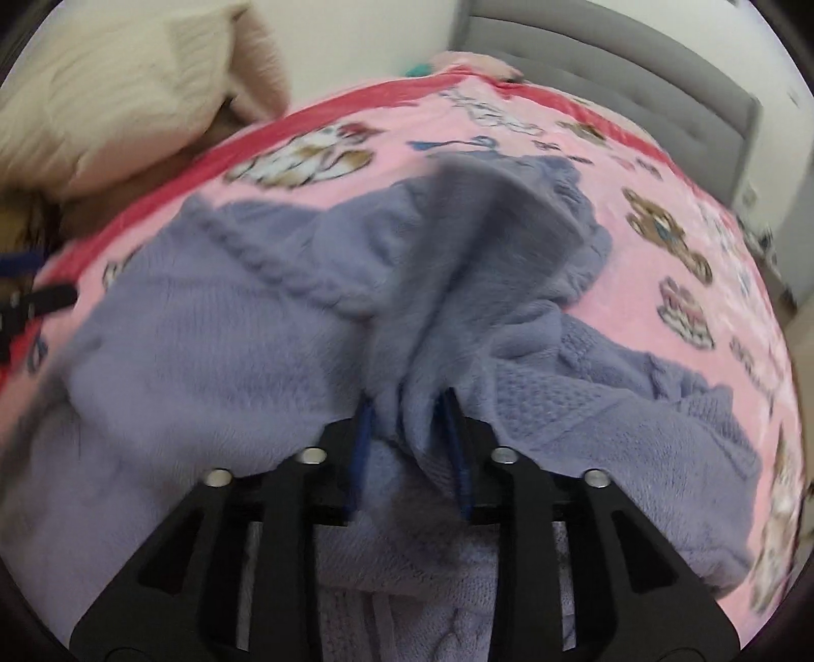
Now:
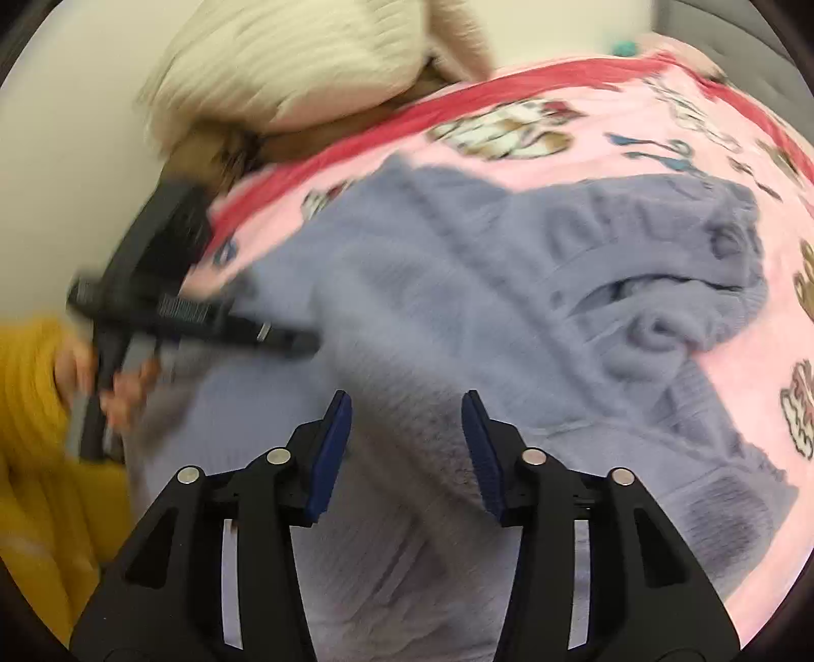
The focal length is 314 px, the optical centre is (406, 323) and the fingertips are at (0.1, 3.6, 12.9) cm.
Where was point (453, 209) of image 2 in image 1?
[262, 239]
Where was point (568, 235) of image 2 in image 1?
[393, 236]
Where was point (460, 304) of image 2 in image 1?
[292, 339]
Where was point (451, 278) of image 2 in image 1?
[275, 314]
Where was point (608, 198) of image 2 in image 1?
[427, 191]
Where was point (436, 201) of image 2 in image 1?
[243, 235]
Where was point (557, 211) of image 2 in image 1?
[375, 216]
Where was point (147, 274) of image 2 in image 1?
out of view
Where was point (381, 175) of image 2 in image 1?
[181, 221]
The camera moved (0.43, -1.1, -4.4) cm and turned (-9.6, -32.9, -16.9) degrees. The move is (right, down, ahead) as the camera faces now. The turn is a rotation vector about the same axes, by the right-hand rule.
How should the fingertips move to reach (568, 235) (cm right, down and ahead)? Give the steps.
Same point in image 1: (393, 236)
Lens distortion: too large to triangulate
Estimated depth ≈ 22.7 cm
Right of the camera ≈ 13.3 cm
Down from the camera ≈ -7.3 cm
Offset = (right, down, depth) − fingertips = (13.3, -7.3, 22.7) − (0.1, 3.6, 12.9) = (13.2, -10.9, 9.8) cm
Is that point where the fingertips would close? no
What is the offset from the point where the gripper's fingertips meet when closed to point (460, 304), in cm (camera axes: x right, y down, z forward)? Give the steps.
Same point in image 1: (292, 339)
Lens distortion: too large to triangulate
Estimated depth ≈ 21.2 cm
Right of the camera = (x − centre x) × depth ÷ focal length = (460 − 406) × 21.2 ÷ 314 = 3.6 cm
Down from the camera = (y − centre y) × depth ÷ focal length = (304 − 323) × 21.2 ÷ 314 = -1.3 cm
Offset = (right, down, depth) − fingertips = (3.6, -1.3, 21.2) − (0.1, 3.6, 12.9) = (3.5, -4.9, 8.3) cm
Is that point where the fingertips would close? no
